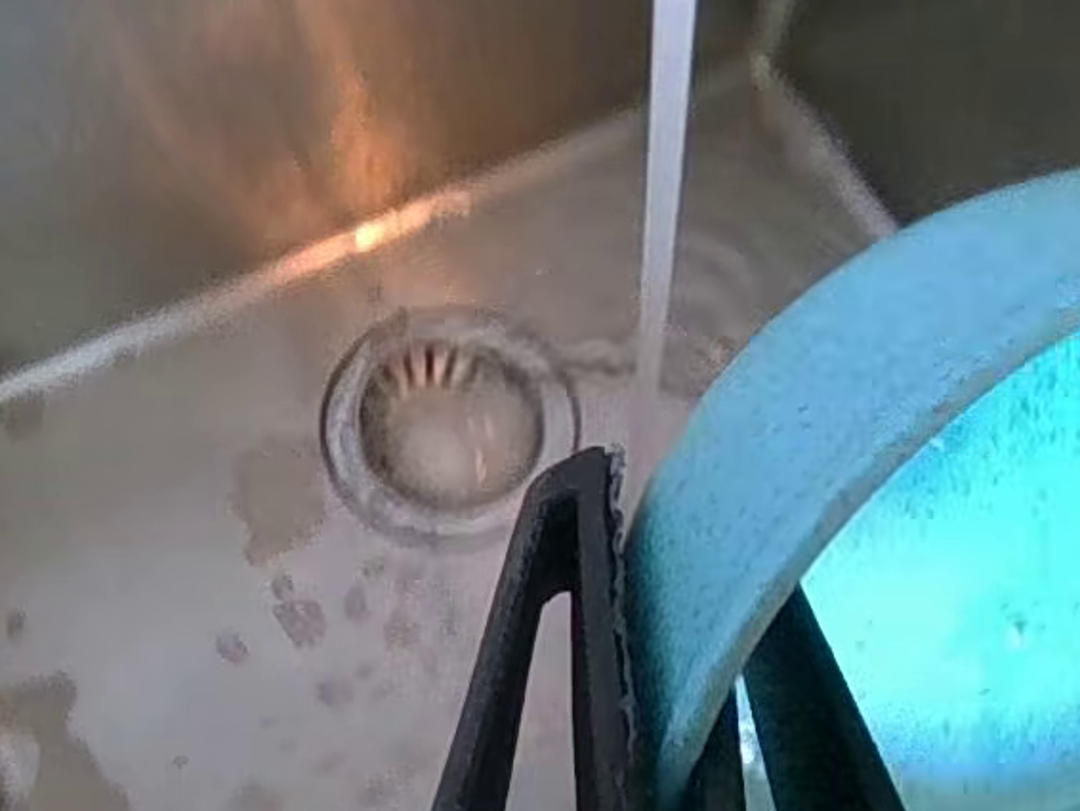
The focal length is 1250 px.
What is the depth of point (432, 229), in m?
0.595
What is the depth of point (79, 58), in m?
0.423
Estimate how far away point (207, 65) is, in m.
0.452
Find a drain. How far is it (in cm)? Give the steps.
Location: (451, 416)
Edge pixels: (358, 515), (522, 331)
Size in the image = √((522 - 358)² + (515 - 331)²) = 246 px
Real size ≈ 11.7 cm
Distance from the camera = focal length × real size / size in the image = 1250 × 11.7 / 246 = 59.5 cm
